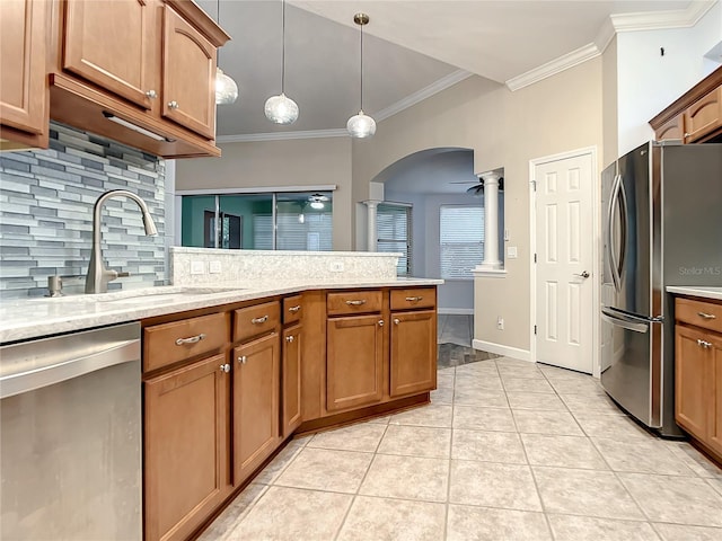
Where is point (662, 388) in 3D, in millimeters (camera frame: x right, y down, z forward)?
(1673, 654, 2332)

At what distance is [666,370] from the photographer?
7.66 ft

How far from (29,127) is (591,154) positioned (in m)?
3.93

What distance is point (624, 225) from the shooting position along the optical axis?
8.48 feet

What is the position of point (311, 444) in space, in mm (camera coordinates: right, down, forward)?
(-265, 941, 2271)

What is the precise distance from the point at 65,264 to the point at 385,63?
4.03 m

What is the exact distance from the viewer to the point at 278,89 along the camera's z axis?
531 cm

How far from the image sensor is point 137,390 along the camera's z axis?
113 centimetres

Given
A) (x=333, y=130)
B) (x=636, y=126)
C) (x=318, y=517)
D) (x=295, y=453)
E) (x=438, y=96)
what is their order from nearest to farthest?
(x=318, y=517) → (x=295, y=453) → (x=636, y=126) → (x=438, y=96) → (x=333, y=130)

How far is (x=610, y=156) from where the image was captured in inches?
135

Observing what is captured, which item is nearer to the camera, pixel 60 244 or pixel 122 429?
pixel 122 429

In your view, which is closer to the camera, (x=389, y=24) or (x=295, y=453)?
(x=295, y=453)

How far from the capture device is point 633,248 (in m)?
2.49

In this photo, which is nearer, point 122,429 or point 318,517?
point 122,429

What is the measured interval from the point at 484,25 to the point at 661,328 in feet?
8.69

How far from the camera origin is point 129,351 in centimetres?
110

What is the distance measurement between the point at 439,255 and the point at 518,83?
481 centimetres

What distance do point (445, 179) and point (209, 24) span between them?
20.2ft

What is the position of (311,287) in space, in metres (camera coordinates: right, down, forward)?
(-0.27, 0.10, 2.31)

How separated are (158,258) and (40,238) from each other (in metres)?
0.66

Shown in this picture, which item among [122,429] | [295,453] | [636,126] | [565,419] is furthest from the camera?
[636,126]

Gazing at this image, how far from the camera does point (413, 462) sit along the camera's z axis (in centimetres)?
206

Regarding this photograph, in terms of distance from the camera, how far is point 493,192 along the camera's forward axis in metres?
4.87
